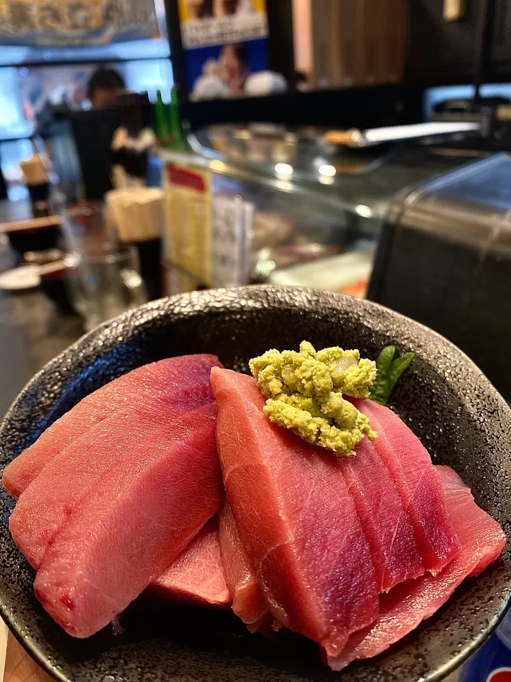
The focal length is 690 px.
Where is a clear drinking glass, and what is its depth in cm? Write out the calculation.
Location: (98, 267)
Endpoints: (79, 207), (115, 316)
Size in the image = √((115 − 79)² + (316 − 207)²) = 115 px
Actual size ≈ 13.0 cm
Distance from the camera = focal length × actual size / size in the image = 690 × 13.0 / 115 = 78.0 cm
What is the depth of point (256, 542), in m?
0.366
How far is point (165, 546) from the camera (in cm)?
37.7
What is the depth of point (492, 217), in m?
0.509
